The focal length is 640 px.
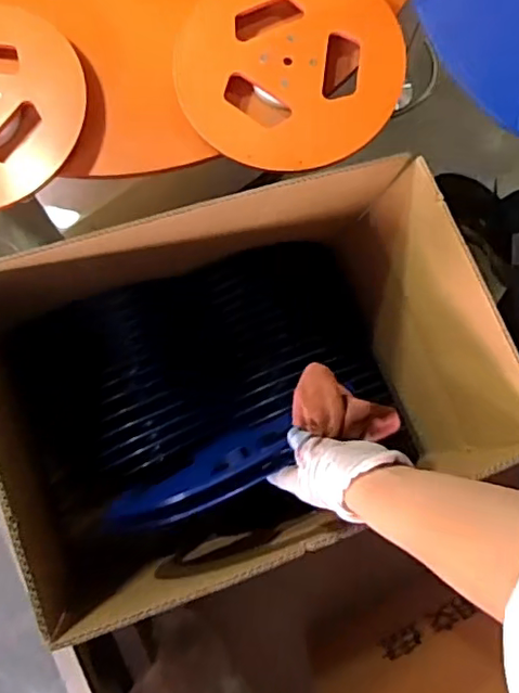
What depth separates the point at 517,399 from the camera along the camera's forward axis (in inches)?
30.60

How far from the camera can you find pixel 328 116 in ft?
2.412

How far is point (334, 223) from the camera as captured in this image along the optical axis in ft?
3.000

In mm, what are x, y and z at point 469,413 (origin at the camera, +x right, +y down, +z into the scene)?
(270, 84, 858)

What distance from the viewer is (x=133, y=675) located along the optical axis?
103.6cm

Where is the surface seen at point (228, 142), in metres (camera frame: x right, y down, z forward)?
(-0.037, -0.240, 0.732)

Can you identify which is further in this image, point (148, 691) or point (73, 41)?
point (148, 691)

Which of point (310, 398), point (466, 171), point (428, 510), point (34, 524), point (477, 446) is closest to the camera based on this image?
point (428, 510)

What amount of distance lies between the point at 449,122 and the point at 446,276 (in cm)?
51.7

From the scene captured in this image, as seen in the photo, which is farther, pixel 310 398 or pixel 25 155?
pixel 25 155

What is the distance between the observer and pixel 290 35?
0.746 metres

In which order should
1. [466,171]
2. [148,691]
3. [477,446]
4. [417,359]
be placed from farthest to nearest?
1. [466,171]
2. [148,691]
3. [417,359]
4. [477,446]

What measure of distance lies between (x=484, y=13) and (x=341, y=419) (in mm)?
368

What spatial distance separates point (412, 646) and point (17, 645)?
535mm

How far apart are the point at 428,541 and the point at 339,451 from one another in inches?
4.83

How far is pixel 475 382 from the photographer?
0.843 meters

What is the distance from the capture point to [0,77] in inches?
29.01

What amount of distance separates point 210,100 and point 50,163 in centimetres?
20.7

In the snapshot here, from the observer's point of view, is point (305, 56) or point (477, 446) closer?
point (305, 56)

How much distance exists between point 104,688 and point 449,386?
0.690m

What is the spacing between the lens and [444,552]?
1.402 ft

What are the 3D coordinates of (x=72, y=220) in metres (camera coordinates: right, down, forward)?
(-0.260, -0.175, 0.856)

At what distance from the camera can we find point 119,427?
31.94 inches
